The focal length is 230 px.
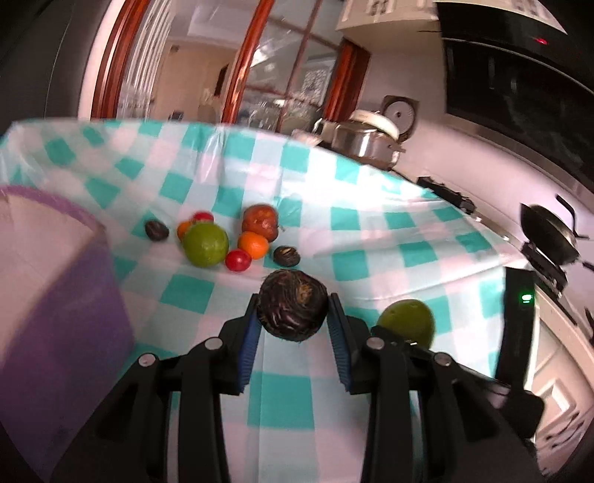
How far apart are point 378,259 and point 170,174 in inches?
15.89

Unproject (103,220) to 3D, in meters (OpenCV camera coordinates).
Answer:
(-0.291, -0.038, 0.254)

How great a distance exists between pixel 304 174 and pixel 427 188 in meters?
0.519

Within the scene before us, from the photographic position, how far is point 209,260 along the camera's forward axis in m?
0.271

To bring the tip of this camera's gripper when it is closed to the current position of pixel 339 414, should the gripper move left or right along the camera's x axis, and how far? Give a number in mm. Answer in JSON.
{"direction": "right", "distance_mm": 38}

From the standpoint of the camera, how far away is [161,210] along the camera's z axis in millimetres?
354

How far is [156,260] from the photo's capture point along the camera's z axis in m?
0.268

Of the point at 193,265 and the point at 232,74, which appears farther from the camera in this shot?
the point at 232,74

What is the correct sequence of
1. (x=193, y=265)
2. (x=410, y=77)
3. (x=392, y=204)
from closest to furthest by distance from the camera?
(x=193, y=265)
(x=392, y=204)
(x=410, y=77)

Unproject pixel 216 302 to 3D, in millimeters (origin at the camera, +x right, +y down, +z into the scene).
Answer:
(-91, 65, 243)

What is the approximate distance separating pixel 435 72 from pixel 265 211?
1.268 metres

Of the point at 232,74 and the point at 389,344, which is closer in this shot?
the point at 389,344

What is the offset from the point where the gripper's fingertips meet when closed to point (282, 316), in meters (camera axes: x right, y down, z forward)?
(-0.006, -0.003, -0.031)

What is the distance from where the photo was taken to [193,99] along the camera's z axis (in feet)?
11.561

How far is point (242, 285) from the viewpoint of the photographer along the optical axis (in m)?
0.282

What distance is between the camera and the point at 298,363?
0.666 ft

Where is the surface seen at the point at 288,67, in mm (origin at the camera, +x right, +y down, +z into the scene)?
(-49, -1149, 1142)

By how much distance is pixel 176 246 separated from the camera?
1.014ft

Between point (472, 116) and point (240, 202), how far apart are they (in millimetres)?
1059

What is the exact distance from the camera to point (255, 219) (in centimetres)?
34.5

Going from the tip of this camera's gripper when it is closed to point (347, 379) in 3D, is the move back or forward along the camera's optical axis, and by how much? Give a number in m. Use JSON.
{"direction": "back", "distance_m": 0.063}

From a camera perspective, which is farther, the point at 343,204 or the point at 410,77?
the point at 410,77

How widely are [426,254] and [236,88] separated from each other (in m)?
1.270

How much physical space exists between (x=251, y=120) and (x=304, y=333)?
1.471 m

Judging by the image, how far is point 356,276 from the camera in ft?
1.140

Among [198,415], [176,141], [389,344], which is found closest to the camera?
[198,415]

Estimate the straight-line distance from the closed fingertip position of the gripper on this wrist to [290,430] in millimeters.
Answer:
113
